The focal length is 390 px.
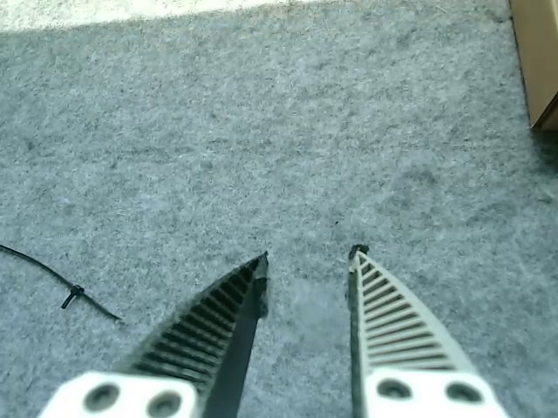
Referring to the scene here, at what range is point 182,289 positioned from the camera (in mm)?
205

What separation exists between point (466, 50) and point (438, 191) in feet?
0.280

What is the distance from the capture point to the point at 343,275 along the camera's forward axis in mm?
190

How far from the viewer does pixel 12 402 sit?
20.4cm

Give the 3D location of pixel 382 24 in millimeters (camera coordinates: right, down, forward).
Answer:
(61, -109, 234)

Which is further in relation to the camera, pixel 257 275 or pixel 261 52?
pixel 261 52

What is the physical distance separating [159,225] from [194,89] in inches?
3.55

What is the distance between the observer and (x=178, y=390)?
7.4 cm

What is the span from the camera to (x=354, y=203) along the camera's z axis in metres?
0.200

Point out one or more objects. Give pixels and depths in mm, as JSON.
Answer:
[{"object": "grey desk", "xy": [261, 131], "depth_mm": 227}]

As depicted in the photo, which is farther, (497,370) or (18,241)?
(18,241)

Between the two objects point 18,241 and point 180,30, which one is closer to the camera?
point 18,241

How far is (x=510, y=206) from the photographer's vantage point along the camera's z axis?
184 millimetres

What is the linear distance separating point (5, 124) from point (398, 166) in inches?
10.37

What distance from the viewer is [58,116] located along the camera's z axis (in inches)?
10.42

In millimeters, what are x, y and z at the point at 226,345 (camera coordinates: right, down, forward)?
(-13, 33, 94)

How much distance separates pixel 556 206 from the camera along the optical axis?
18.0 cm

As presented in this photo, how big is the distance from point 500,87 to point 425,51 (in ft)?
0.146
